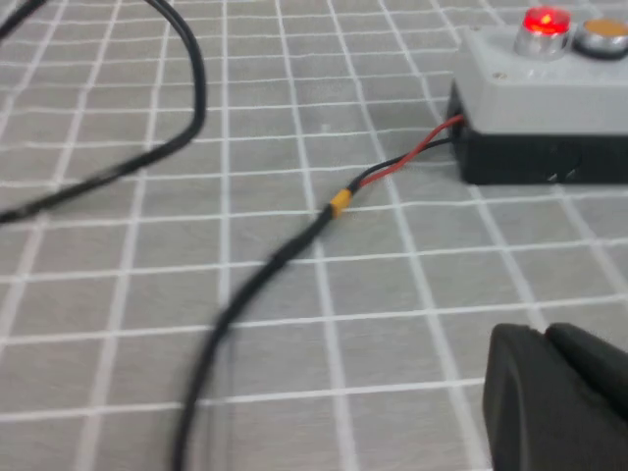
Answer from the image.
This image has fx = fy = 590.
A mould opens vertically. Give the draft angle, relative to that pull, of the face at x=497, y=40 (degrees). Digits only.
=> 83
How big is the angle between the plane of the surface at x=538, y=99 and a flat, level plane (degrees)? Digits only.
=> 89
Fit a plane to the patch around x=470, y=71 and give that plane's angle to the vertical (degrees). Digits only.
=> 4
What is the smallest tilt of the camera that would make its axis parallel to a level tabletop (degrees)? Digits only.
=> 42
